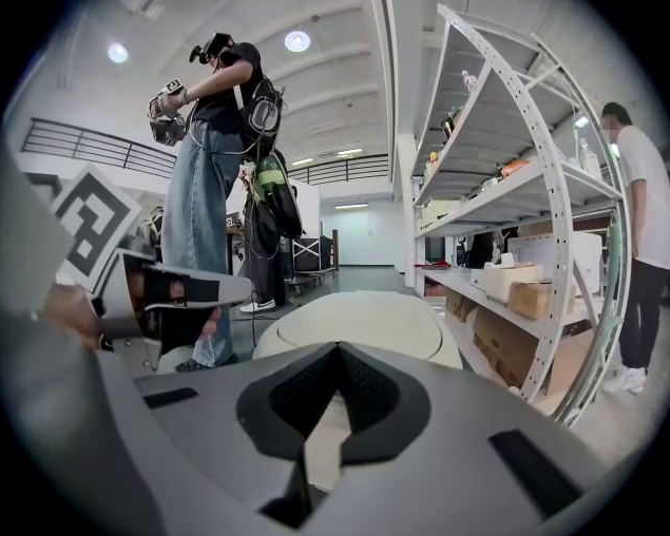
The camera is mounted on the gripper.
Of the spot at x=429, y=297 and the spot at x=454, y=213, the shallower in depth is the spot at x=454, y=213.
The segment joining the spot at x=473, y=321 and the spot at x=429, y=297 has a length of 1.00 m.
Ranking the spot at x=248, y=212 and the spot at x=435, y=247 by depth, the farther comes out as the spot at x=435, y=247.
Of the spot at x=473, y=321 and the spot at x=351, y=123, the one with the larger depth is the spot at x=351, y=123.
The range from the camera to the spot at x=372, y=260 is 5.06 m.
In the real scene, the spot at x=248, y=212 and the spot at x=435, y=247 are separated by 6.39 m, point to point.
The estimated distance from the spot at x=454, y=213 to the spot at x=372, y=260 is 4.33 m.
